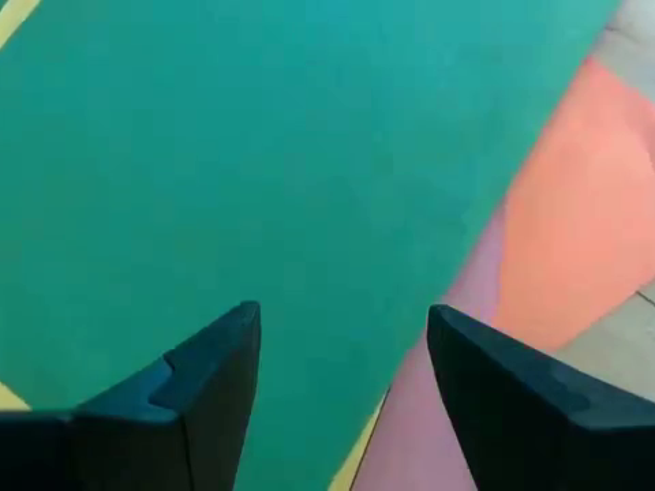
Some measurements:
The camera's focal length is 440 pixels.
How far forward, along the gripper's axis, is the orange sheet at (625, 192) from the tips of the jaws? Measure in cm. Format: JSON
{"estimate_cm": 6.3}
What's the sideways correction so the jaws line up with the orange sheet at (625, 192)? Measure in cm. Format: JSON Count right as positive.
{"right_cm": 10.7}
